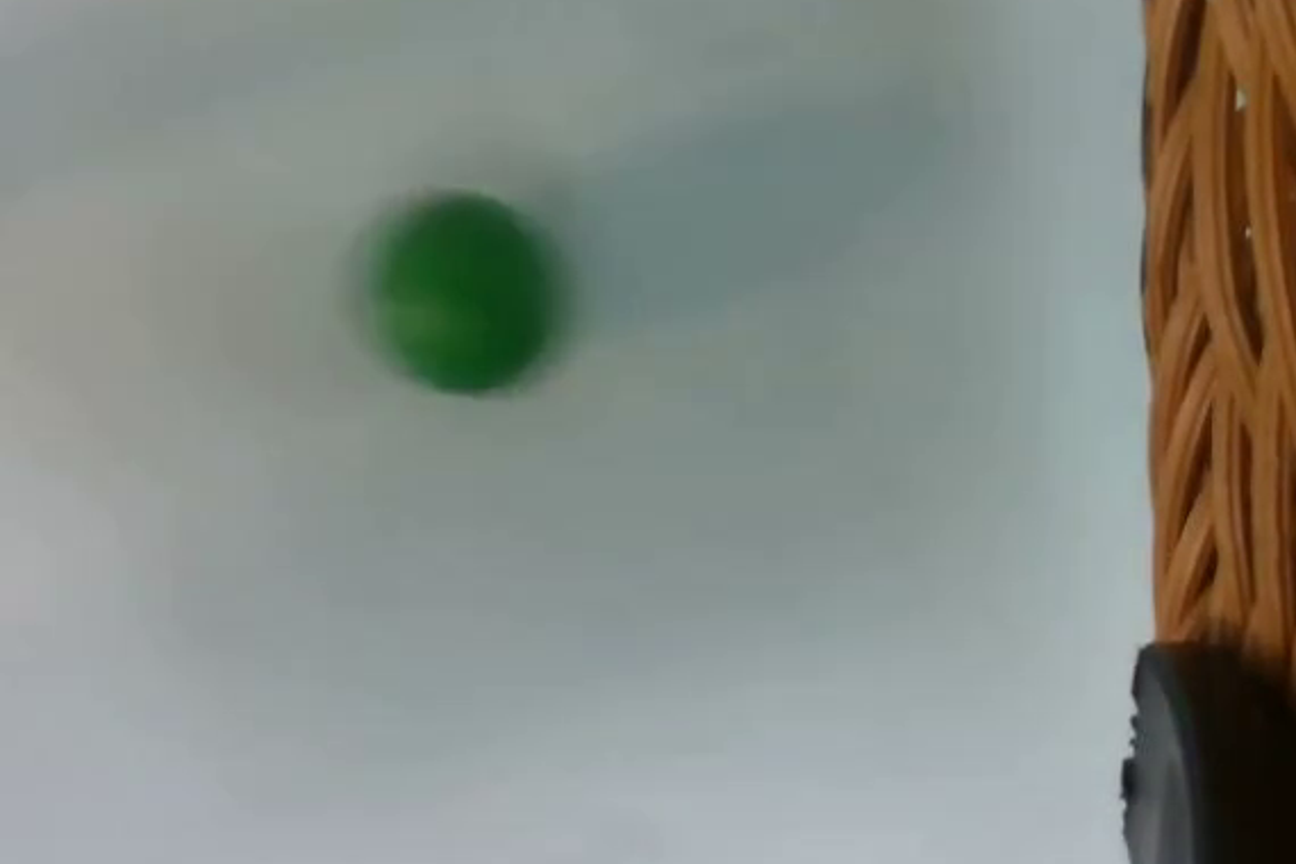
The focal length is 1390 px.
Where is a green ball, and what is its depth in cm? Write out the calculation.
Location: (467, 283)
Opposite edges: (464, 194), (464, 392)
Span in the image = 392 - 194 = 198 px
Physical span ~ 4.6 cm
Distance from the camera = focal length * physical span / span in the image = 1390 * 4.6 / 198 = 32.3 cm
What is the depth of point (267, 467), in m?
0.31
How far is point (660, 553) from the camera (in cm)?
34.5
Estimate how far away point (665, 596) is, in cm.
34.5
